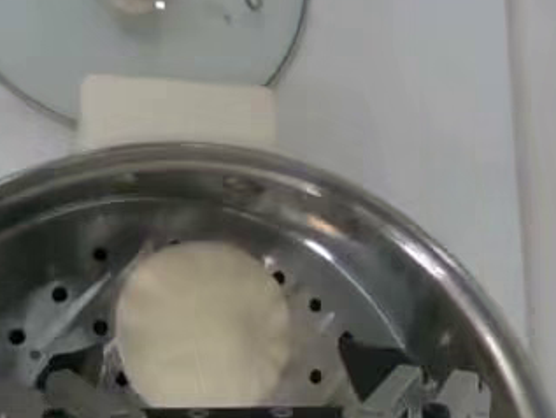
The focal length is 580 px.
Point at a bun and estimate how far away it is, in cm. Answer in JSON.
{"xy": [202, 322], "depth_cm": 22.1}
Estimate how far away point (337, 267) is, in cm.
24.9
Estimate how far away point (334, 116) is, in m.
0.438
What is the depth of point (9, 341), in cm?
24.0
